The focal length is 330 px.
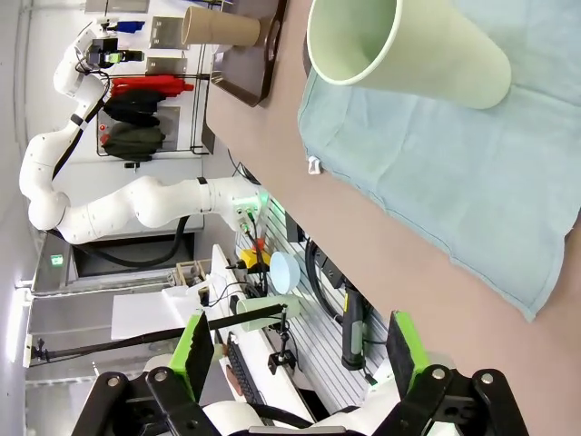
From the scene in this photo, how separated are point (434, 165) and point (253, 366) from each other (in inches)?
39.18

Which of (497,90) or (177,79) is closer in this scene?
(497,90)

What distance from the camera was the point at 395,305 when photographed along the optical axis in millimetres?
384

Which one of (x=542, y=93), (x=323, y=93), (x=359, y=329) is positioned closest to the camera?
(x=542, y=93)

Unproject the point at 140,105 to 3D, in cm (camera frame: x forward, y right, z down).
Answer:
(344.0, -182.6, -142.4)

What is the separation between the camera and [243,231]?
1025mm

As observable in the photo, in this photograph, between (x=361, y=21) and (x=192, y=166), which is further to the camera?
(x=192, y=166)

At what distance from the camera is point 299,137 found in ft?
1.769

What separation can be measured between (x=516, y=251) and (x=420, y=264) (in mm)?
128

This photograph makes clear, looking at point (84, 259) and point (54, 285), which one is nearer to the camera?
point (54, 285)

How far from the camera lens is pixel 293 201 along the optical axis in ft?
1.892

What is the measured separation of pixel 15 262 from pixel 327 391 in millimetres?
3845

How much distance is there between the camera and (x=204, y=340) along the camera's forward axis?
127 mm

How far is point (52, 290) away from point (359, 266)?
13.669ft

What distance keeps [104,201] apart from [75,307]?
3215 mm

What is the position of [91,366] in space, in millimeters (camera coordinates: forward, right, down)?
(2672, -2050, 1418)

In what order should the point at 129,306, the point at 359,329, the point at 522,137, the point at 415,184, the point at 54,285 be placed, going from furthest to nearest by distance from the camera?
the point at 54,285, the point at 129,306, the point at 359,329, the point at 415,184, the point at 522,137

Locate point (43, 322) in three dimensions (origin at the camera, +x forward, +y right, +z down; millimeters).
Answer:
(2876, -2874, 1098)

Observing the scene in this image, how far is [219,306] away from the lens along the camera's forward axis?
1.272 m

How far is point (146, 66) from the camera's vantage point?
3428 millimetres

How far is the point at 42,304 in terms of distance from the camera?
3043 millimetres

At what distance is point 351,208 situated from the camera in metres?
0.441

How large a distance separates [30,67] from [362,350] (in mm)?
4264
